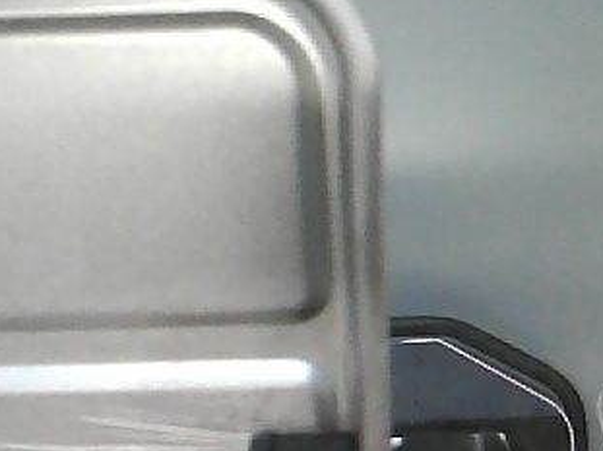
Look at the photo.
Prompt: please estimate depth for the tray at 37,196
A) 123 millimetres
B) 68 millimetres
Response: A

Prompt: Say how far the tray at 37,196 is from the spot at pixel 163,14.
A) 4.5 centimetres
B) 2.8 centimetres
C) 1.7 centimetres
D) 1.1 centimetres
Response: B

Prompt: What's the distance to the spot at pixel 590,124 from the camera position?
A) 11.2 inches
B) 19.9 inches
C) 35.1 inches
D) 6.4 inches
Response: C

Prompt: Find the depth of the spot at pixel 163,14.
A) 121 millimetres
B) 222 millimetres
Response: A

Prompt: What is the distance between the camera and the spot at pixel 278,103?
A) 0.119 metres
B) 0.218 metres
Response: A

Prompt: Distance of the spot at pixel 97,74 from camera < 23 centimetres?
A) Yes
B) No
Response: A

